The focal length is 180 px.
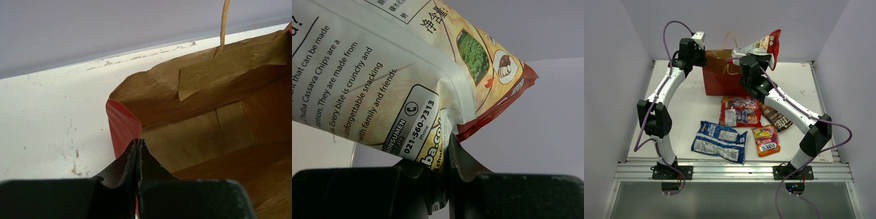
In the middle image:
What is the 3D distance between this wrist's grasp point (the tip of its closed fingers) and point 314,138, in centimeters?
44.3

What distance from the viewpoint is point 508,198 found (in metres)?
0.03

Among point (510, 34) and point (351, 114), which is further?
point (510, 34)

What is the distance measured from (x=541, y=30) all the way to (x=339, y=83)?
605 millimetres

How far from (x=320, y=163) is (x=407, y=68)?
19.92 inches

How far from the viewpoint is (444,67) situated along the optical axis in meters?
0.10

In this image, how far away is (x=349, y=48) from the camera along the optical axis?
0.08 meters

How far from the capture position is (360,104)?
0.277 feet

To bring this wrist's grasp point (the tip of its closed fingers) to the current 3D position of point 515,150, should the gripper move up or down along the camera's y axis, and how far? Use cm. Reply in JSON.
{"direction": "down", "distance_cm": 9.5}

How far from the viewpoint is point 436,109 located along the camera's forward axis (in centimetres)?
9.1

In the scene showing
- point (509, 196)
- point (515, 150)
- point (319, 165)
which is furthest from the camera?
point (515, 150)

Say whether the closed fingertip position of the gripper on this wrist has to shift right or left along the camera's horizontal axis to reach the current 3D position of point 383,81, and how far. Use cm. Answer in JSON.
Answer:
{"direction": "left", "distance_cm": 2.7}

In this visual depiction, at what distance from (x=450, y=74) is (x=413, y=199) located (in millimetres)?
67

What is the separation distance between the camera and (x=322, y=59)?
0.08 m

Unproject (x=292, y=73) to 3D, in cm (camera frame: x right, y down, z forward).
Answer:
(-6.7, -1.7, 8.0)

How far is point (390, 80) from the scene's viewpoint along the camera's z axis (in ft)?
0.28

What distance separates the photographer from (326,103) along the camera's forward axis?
0.08m

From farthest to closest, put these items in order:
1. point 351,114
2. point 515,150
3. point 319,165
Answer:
point 515,150 > point 319,165 > point 351,114

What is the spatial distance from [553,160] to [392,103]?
21.86 inches

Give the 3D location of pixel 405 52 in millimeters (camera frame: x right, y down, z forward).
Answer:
(-18, -30, 90)

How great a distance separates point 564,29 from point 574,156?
1.196 ft

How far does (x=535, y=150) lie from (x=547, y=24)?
0.36m

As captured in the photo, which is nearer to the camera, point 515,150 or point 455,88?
point 455,88

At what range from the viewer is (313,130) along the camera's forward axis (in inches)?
17.71

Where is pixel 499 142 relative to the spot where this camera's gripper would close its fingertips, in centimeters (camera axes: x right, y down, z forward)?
(18.1, 7.6, 40.9)

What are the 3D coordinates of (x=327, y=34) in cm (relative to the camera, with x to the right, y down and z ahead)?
(-5.3, -3.6, 8.2)

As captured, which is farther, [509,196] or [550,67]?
[550,67]
